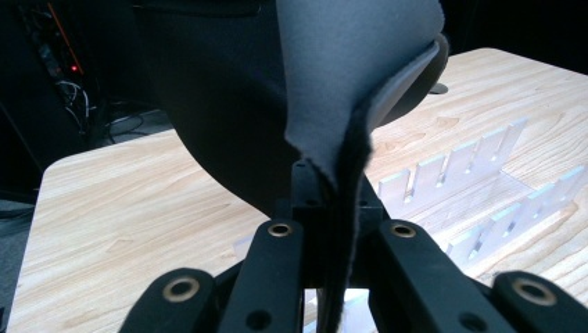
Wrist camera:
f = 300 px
Q: i need the depth for the rack located at (479, 181)
A rough figure will do.
A: 307 mm
Q: Is it the point at (118, 274) or the pouch located at (347, 77) that's closer to the camera?
A: The pouch located at (347, 77)
Q: Estimate how far from the lens the point at (92, 138) is. A rough figure will do.
A: 1350 mm
Q: Determine the distance from the point at (129, 249) to the rack located at (479, 181). A rough figure will do.
A: 345 mm
Q: Is it the case that the point at (332, 147) is closer to the camera than the point at (463, 100)? (Y/N)
A: Y
Q: Estimate how far from the lens the point at (339, 45) is. A rough figure will do.
A: 64 mm
Q: Identify whichever of the point at (129, 249) and the point at (494, 236) lies farther from the camera.
A: The point at (129, 249)
